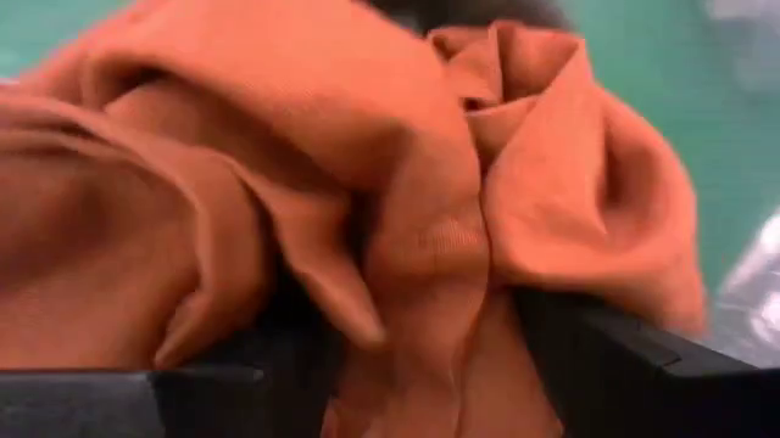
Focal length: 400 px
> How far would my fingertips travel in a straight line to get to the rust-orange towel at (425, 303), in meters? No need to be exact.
0.03 m
